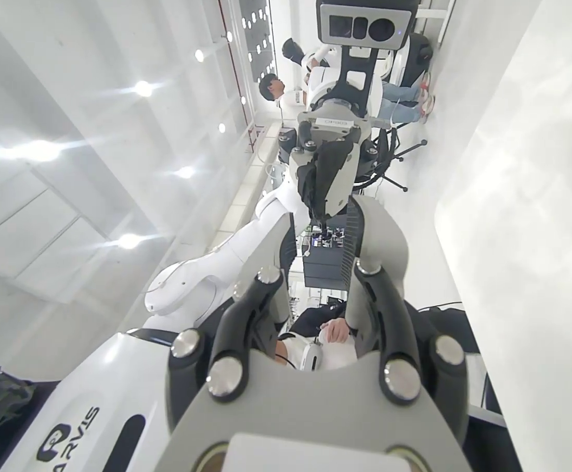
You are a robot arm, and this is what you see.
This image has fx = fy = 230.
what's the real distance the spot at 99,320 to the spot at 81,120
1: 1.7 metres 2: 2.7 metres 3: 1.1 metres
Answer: 2
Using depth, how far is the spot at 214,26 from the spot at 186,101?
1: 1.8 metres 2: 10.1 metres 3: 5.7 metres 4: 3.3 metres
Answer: 1
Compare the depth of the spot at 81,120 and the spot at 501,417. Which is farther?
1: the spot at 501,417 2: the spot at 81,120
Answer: 2
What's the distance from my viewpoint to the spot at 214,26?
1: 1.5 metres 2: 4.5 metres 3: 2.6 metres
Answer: 2
